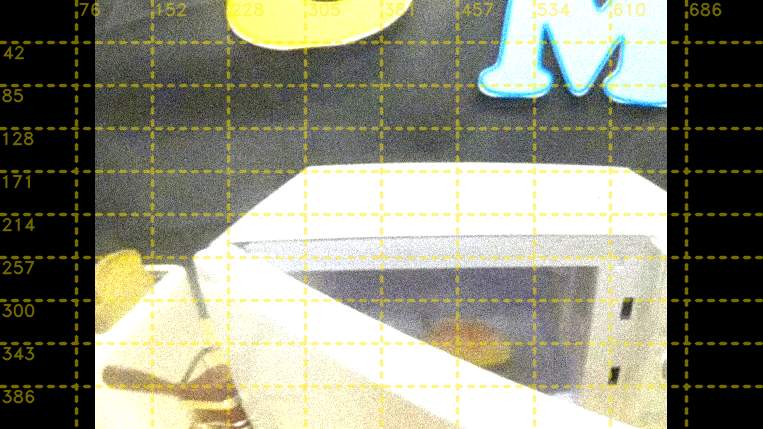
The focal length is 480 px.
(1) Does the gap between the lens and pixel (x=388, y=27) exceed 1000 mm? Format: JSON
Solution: {"value": false}
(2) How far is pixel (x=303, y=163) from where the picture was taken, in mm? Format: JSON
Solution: {"value_mm": 730}
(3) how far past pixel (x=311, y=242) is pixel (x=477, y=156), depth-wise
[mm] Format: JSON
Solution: {"value_mm": 390}
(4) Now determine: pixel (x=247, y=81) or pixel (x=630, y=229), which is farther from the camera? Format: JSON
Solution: {"value": "pixel (x=247, y=81)"}
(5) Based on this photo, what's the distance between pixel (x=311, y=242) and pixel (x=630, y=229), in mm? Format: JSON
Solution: {"value_mm": 252}
